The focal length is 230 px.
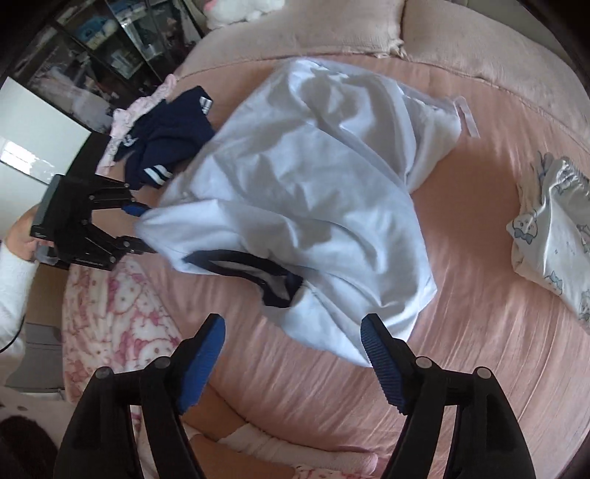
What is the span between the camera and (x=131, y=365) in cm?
20.3

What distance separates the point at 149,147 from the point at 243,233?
320mm

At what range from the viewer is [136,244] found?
239 mm

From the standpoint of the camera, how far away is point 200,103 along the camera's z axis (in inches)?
14.30

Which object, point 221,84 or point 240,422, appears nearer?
point 240,422

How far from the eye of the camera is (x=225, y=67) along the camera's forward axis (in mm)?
426

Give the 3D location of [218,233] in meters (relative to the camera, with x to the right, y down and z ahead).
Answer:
(-0.091, -0.025, 0.259)

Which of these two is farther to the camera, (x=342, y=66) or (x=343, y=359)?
(x=342, y=66)

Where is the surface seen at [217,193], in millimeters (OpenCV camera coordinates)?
(-101, -80, 278)

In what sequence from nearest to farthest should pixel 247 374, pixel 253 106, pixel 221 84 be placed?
pixel 247 374
pixel 253 106
pixel 221 84

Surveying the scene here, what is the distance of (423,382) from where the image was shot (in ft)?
0.200

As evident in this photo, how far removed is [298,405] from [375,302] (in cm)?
15.6

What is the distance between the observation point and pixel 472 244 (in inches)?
7.90

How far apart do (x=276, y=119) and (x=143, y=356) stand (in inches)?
14.99

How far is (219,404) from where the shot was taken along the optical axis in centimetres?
25.7

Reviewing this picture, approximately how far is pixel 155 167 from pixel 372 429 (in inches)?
21.20

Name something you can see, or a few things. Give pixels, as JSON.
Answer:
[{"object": "folded printed garment", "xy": [553, 236]}]

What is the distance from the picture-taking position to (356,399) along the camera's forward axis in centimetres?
21.2
